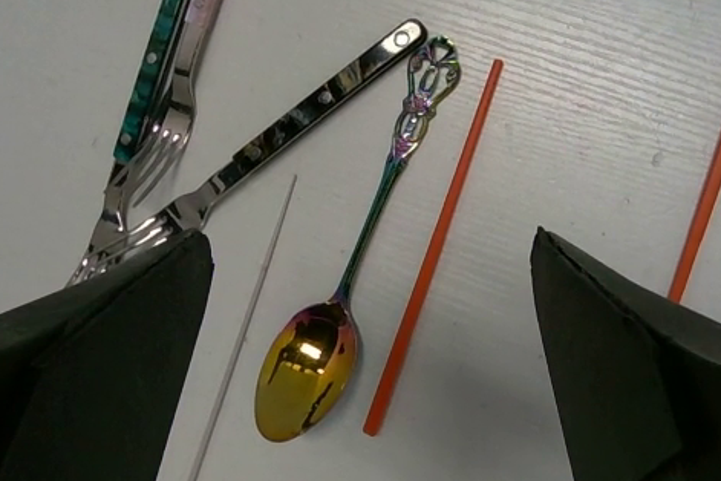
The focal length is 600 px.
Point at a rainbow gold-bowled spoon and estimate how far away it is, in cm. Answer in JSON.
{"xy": [311, 368], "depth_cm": 27.3}
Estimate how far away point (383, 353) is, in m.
0.292
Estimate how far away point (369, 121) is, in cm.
29.5
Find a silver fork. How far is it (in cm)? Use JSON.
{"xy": [271, 132], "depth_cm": 29.9}
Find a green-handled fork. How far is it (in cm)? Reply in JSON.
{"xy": [150, 80], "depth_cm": 32.1}
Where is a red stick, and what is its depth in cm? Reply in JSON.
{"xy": [432, 247], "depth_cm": 28.4}
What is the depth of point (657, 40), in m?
0.258
